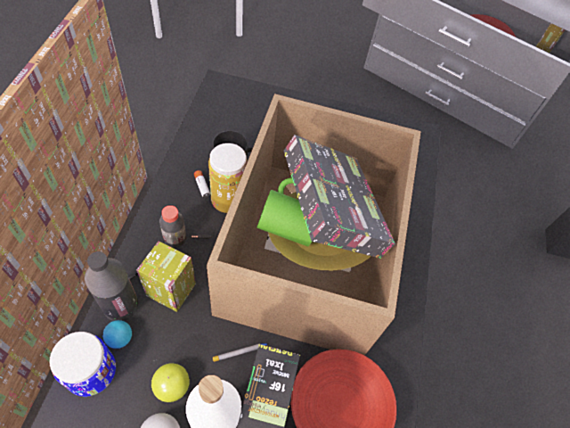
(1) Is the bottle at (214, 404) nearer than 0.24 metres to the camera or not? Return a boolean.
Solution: false
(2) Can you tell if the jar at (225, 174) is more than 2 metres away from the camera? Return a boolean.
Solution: false
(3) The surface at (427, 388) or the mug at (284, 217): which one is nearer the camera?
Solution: mug at (284, 217)
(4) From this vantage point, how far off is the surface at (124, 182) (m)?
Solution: 1.64
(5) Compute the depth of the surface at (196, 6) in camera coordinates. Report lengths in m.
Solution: 2.43
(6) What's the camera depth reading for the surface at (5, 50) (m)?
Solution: 2.14
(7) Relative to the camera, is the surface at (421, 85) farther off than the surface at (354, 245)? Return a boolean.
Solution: true
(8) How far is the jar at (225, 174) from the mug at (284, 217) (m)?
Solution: 0.19
